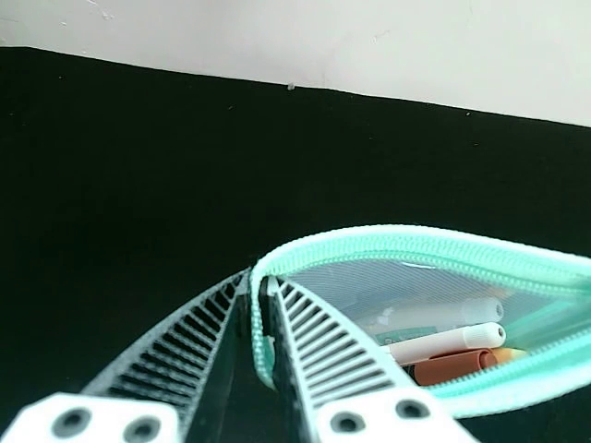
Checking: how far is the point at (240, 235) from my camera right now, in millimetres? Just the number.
323
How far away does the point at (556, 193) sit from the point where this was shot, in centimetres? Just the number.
33.2
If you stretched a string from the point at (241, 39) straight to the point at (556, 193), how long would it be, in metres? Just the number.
0.294
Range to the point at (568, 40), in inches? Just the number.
14.4
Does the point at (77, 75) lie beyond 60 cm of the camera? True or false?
false
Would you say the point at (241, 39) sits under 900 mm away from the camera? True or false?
true
